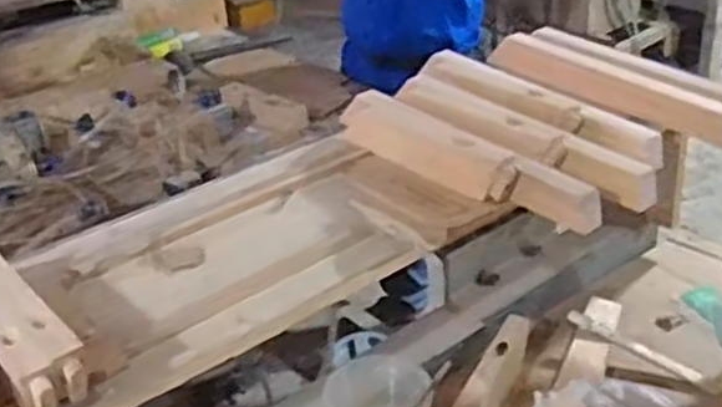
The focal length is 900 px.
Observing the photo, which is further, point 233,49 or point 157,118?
point 233,49

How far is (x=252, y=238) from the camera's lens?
3.444 ft

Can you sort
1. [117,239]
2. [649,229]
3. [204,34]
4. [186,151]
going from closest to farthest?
[117,239] < [649,229] < [186,151] < [204,34]

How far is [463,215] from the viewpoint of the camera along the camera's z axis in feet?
3.305

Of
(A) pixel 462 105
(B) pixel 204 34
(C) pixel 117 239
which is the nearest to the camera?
(C) pixel 117 239

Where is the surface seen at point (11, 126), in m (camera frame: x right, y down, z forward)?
(-0.608, -0.135, 1.586)

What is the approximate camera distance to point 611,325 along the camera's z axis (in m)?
1.191

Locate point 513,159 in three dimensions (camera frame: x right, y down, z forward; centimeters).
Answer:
(17.1, -4.9, 100.6)

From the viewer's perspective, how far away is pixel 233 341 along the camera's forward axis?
2.969ft

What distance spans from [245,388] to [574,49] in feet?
3.457

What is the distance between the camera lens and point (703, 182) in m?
2.776

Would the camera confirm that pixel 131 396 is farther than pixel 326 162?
No

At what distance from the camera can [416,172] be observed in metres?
1.115

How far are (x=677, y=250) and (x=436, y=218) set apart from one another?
568 mm

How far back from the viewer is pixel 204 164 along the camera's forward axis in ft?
4.950

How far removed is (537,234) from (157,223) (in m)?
0.535

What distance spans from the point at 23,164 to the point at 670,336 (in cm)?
106.6

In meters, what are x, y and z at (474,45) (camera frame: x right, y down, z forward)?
(0.215, -0.298, 1.688)

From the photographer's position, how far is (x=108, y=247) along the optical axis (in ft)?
3.332

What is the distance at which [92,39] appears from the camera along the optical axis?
185.0cm

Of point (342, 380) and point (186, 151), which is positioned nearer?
point (342, 380)

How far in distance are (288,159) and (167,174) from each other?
1.075 ft

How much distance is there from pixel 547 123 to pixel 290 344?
4.006 feet
